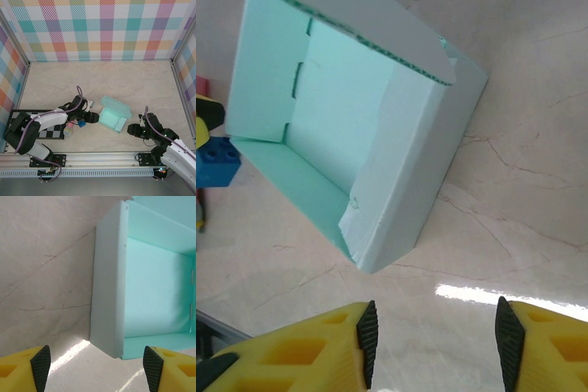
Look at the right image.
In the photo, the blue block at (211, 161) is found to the left of the gripper.
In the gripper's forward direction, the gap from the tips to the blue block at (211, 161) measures 8 inches.
